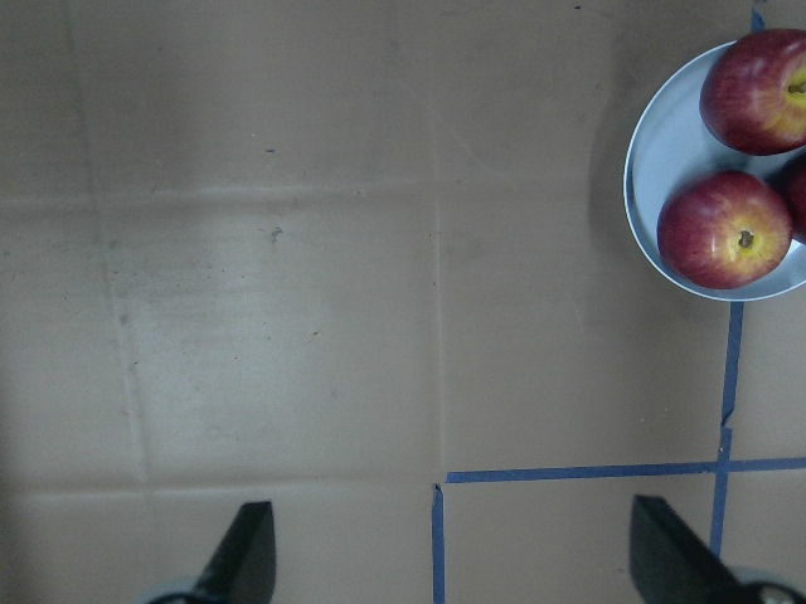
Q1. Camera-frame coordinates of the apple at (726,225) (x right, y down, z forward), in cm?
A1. (20.3, -5.0, 36.9)

